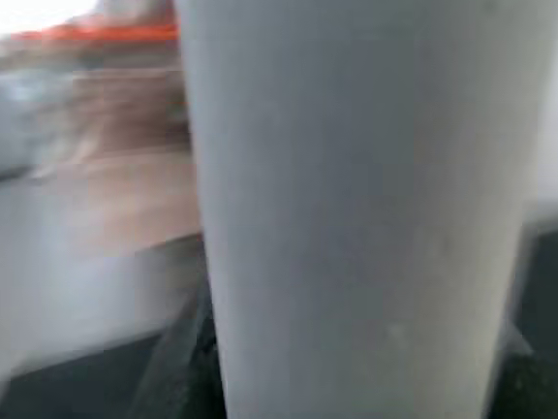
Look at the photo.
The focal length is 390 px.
Input: How far back from the lens is point [211, 29]? Answer in a sentence.
Output: I'd estimate 45 mm.
Input: How far back from the lens is point [328, 43]? Answer in a sentence.
Output: I'd estimate 40 mm.
Input: How far back from the lens is point [256, 109]? Answer in a sentence.
Output: I'd estimate 46 mm.
Input: How far back from the lens is point [103, 121]? Answer in a sentence.
Output: I'd estimate 880 mm.
Input: How far back from the lens is point [527, 371]? Answer in a sentence.
Output: I'd estimate 62 mm.
Input: How far back from the lens is point [434, 254]? Answer in a sentence.
Output: I'd estimate 50 mm.
Input: How much is the distance from point [527, 371] to point [328, 43]? Tell me briefly.
Output: Just about 60 mm.
Input: Is point [356, 244] in excess of 30 mm from the lens? True or false?
Output: true
